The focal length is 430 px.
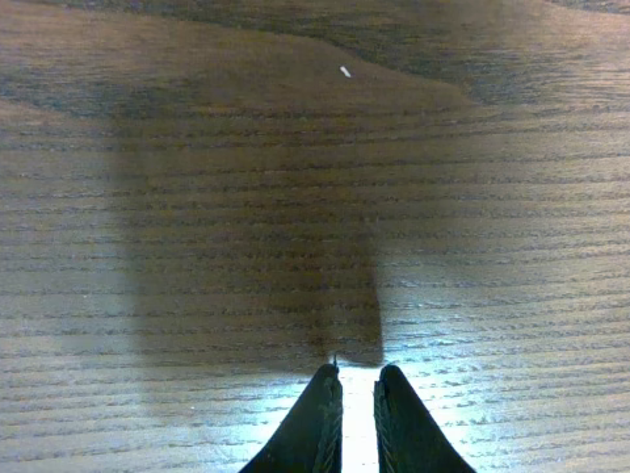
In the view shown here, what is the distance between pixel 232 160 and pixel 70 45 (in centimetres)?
3.6

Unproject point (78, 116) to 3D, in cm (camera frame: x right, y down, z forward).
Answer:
(-4.6, -2.4, 8.9)

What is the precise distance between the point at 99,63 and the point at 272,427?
0.088 metres

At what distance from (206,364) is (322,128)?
5.9cm

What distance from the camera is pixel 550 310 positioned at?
10.1 centimetres

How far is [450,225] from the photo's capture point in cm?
9.5

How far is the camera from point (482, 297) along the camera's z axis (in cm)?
9.9

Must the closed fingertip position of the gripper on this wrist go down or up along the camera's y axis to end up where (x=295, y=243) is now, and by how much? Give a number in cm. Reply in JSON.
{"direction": "up", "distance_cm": 3.2}

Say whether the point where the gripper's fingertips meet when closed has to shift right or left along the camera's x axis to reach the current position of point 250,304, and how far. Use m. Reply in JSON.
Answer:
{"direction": "left", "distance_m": 0.023}

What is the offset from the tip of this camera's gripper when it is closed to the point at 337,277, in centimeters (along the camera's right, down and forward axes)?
(-0.4, -2.4, 0.2)

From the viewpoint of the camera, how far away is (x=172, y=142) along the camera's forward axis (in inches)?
3.55

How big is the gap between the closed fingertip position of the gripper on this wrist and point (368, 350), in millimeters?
10

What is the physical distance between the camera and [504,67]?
8.8 cm

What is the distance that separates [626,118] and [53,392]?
14.5 centimetres

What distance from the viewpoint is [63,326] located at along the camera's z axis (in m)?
0.098

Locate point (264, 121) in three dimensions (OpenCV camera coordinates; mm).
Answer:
(-10, -24, 90)

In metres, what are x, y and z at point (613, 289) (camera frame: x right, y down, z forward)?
(0.075, 0.013, 0.100)

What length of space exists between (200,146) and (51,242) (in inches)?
1.45

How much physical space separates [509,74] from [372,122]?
3.2 cm

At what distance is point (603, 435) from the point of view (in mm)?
109

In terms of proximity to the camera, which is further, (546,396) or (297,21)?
(546,396)

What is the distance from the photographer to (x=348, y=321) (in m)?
0.100

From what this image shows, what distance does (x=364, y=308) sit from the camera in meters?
0.099
